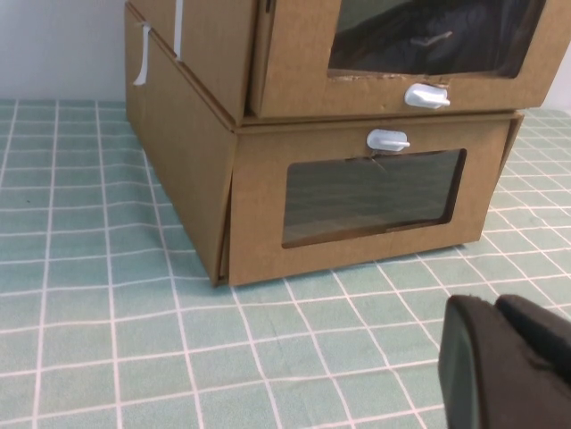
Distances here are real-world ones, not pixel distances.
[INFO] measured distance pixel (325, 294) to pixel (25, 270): 237 mm
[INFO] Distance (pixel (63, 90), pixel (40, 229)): 297 mm
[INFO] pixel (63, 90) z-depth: 701 mm
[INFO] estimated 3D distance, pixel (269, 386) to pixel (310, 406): 30 mm
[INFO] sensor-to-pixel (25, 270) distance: 424 mm
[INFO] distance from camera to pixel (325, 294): 449 mm
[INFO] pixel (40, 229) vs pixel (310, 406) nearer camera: Pixel (310, 406)
